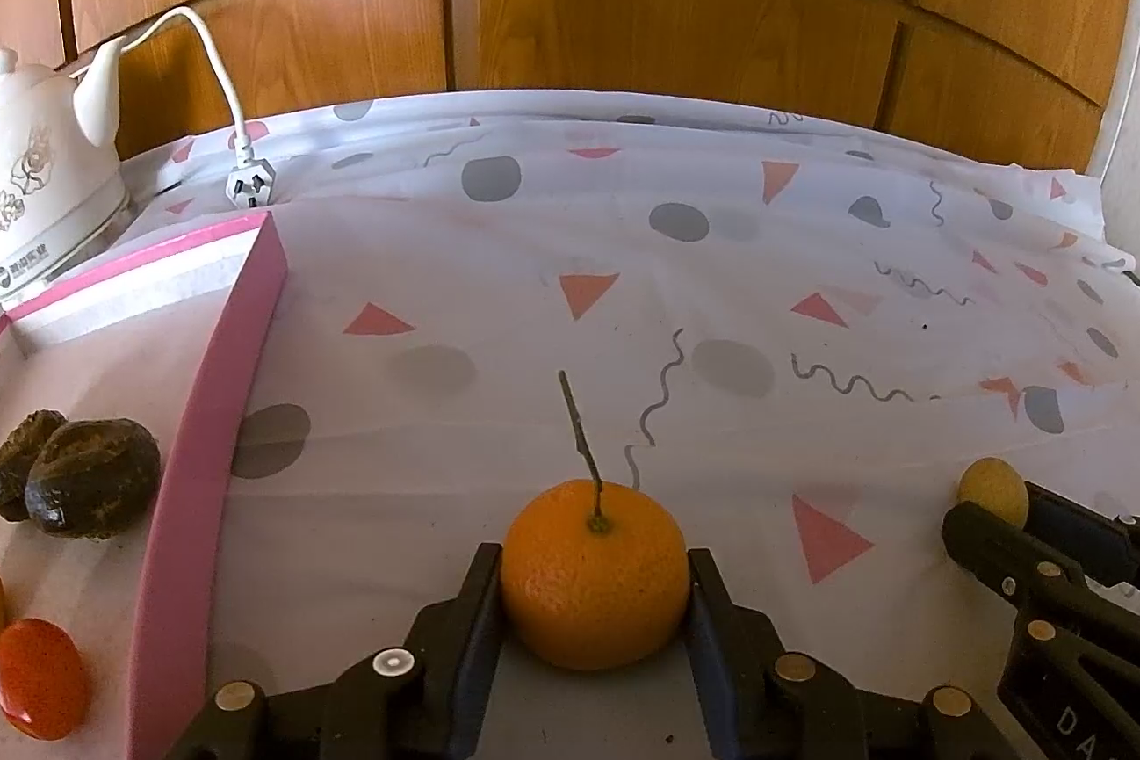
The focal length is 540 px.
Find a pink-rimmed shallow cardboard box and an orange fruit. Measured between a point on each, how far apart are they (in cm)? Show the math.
Pink-rimmed shallow cardboard box: at (155, 336), depth ≈ 17.0 cm
Orange fruit: at (588, 598), depth ≈ 9.3 cm
Offset across the image ≈ 19.4 cm
Depth offset = 17.0 - 9.3 = 7.7 cm
Total distance = √(offset across the image² + depth offset²) = √(19.4² + 7.7²) = 20.9 cm
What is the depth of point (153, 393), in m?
0.15
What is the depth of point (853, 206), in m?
0.29
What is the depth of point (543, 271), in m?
0.22
